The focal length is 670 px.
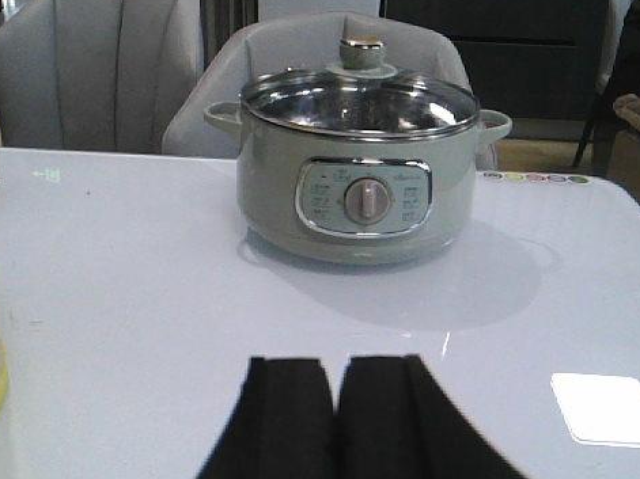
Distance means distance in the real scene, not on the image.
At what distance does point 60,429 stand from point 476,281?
37.8cm

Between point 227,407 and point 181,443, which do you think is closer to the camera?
point 181,443

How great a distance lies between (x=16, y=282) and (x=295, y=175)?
26.3 centimetres

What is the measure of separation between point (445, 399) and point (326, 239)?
0.496 metres

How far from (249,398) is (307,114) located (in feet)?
1.788

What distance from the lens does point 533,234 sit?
727mm

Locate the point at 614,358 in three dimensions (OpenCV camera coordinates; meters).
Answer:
(0.233, 0.094, 0.531)

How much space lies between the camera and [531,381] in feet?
1.637

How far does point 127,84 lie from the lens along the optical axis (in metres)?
1.489

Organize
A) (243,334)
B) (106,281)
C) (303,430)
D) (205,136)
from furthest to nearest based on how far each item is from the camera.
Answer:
1. (205,136)
2. (106,281)
3. (243,334)
4. (303,430)

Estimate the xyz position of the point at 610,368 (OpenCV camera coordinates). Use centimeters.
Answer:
(22.5, 10.0, 52.0)

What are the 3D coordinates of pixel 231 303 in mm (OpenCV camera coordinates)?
(-76, 55, 580)

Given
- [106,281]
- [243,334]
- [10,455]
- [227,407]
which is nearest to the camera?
[10,455]

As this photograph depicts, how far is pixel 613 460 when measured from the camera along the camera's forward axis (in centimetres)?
43.3

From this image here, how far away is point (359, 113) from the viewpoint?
0.629m

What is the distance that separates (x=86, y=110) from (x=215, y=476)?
1.569m

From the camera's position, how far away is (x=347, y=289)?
60.7 cm

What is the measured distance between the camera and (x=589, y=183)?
863 mm

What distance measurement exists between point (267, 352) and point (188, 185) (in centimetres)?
34.6

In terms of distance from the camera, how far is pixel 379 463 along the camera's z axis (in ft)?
0.308

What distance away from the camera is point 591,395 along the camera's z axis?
49.0 cm

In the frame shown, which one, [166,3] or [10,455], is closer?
[10,455]

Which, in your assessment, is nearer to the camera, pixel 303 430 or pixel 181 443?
pixel 303 430
